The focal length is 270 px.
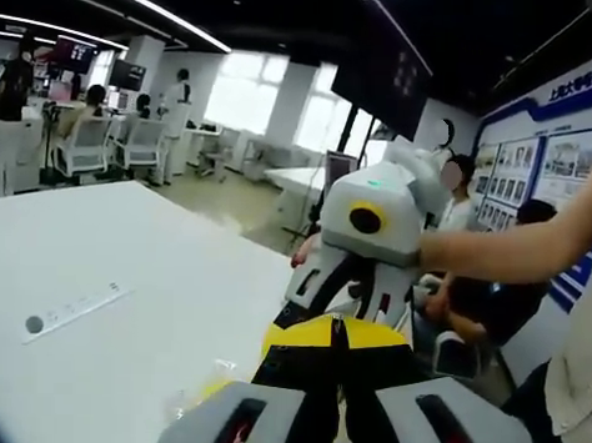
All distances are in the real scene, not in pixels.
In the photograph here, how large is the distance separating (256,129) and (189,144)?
1.52 metres

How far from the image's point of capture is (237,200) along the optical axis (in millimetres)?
3845

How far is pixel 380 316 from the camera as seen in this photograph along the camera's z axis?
18.3 cm

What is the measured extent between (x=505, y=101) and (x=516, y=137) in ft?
3.22

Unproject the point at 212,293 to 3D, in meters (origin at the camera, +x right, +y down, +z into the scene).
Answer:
(-0.185, 0.159, 0.549)

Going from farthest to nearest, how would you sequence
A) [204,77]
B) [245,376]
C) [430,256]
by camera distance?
[204,77]
[245,376]
[430,256]

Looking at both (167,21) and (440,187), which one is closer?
(440,187)

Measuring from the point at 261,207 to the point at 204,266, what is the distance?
3217 millimetres

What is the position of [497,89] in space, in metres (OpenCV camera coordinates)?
(2.755, -1.815, 2.535)

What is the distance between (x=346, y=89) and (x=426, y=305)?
0.91m

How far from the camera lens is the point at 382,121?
2.781ft

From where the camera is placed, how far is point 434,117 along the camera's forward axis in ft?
12.69

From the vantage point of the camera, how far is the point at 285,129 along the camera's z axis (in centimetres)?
487.3

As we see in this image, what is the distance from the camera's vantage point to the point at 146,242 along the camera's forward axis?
63.9 centimetres

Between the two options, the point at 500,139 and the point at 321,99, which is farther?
the point at 321,99

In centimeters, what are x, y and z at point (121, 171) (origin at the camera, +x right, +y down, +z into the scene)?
(-210.6, -51.7, 262.0)

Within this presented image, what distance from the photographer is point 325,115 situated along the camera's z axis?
4.63 m

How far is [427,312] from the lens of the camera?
3.193 feet

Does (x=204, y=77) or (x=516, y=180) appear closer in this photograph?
(x=516, y=180)

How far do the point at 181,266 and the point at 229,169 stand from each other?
4871 millimetres

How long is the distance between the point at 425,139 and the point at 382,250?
4.58 m

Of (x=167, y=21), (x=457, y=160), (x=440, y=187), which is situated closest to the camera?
(x=440, y=187)

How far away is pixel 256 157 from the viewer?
16.106ft
